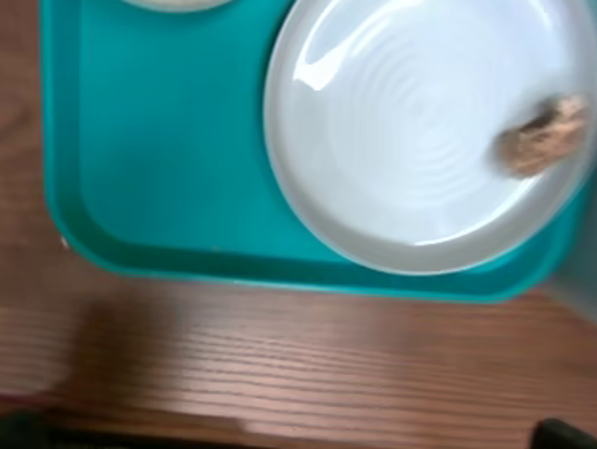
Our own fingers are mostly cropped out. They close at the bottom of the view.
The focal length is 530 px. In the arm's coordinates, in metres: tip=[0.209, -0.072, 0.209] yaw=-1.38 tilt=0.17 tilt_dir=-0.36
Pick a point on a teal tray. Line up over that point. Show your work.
Teal tray: pixel (168, 209)
Spot straight below the gripper: (253, 195)
Gap right in the picture ≈ -0.048 m
Gap up in the picture ≈ -0.008 m
Picture right, in the arm's axes = (cos(yaw), sin(yaw)) = (cos(-1.38), sin(-1.38)) = (0.190, -0.982)
Picture up, in the arm's axes = (-sin(yaw), cos(yaw)) = (0.982, 0.190)
Move = gap right × picture right + gap up × picture up = -0.048 × (0.190, -0.982) + (-0.008) × (0.982, 0.190) = (-0.017, 0.046) m
Goal = tip + move = (0.209, -0.072) + (-0.017, 0.046) = (0.192, -0.026) m
Distance to move = √((-0.017)² + 0.046²) = 0.049 m
Lined up to begin with (within 0.02 m)? 0.049 ≥ 0.02, so no
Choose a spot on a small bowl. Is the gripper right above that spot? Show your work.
Small bowl: pixel (165, 0)
Spot straight below the gripper: (253, 195)
Gap right in the picture ≈ -0.040 m
Gap up in the picture ≈ 0.097 m
Picture right, in the arm's axes = (cos(yaw), sin(yaw)) = (cos(-1.38), sin(-1.38)) = (0.190, -0.982)
Picture up, in the arm's axes = (-sin(yaw), cos(yaw)) = (0.982, 0.190)
Move = gap right × picture right + gap up × picture up = -0.040 × (0.190, -0.982) + 0.097 × (0.982, 0.190) = (0.088, 0.058) m
Goal = tip + move = (0.209, -0.072) + (0.088, 0.058) = (0.297, -0.014) m
Distance to move = √(0.088² + 0.058²) = 0.105 m
Lined up (within 0.02 m)? 0.105 ≥ 0.02, so no
